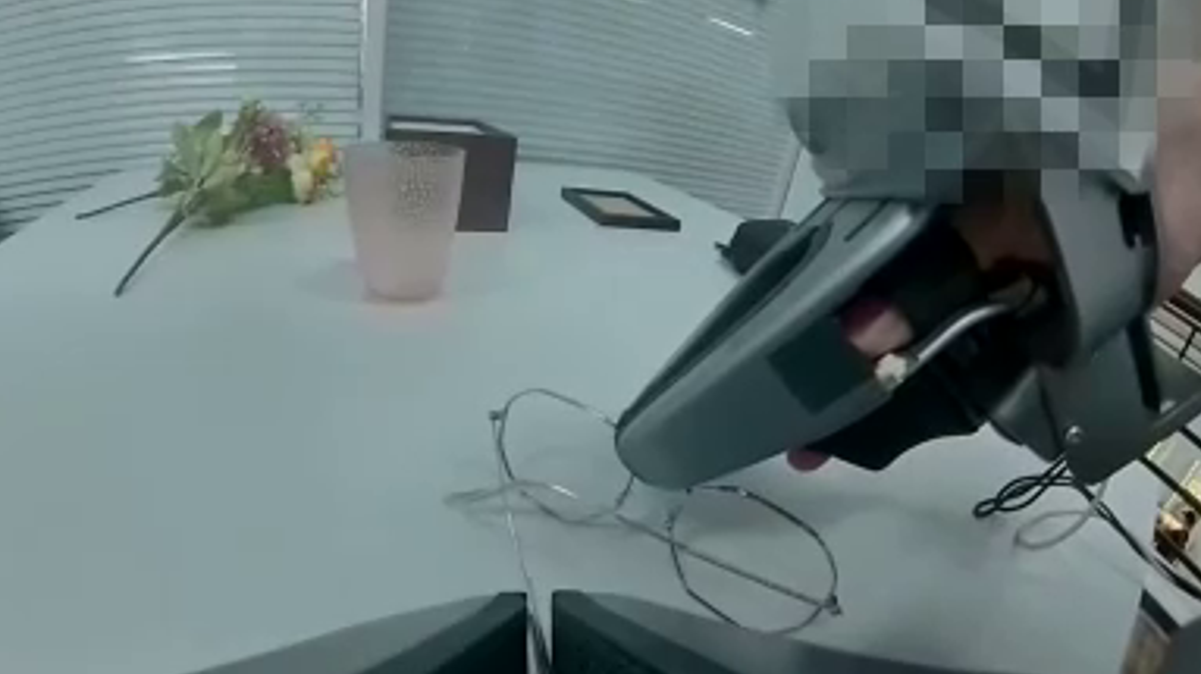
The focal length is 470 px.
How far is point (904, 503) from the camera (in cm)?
19.9
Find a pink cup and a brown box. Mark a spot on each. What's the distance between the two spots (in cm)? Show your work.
Pink cup: pixel (402, 189), depth ≈ 26.0 cm
Brown box: pixel (487, 152), depth ≈ 42.0 cm
Gap in the image plane ≈ 10.4 cm
Depth gap = 42.0 - 26.0 = 16.0 cm
Straight-line distance = √(gap in the image plane² + depth gap²) = √(10.4² + 16.0²) = 19.1 cm
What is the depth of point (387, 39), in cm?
69.1
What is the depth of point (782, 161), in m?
1.159
